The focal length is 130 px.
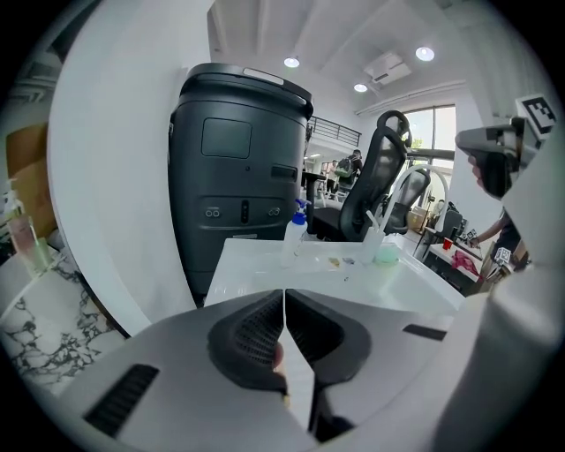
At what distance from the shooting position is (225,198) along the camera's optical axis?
0.426m

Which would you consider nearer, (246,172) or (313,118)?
(246,172)

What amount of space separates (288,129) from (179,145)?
1.239ft

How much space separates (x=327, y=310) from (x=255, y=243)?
0.323 m

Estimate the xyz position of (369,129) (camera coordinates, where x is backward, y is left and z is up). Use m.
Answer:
(-4.495, -3.843, 4.281)

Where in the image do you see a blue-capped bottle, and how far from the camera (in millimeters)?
(294, 238), 305 millimeters

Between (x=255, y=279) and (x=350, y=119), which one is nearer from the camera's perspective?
(x=255, y=279)

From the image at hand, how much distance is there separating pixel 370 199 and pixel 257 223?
0.642m

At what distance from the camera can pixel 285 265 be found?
325mm

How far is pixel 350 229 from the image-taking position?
2.247ft

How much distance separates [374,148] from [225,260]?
717 millimetres

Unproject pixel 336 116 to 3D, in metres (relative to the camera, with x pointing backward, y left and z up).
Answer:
(-4.508, -2.312, 4.659)

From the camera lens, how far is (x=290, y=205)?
558 mm

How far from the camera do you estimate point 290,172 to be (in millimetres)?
511

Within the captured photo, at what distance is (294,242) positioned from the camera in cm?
30.9

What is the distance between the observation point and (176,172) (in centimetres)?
33.9

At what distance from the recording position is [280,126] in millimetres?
414

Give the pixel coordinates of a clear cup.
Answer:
(374, 245)

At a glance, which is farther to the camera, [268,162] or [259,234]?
[259,234]
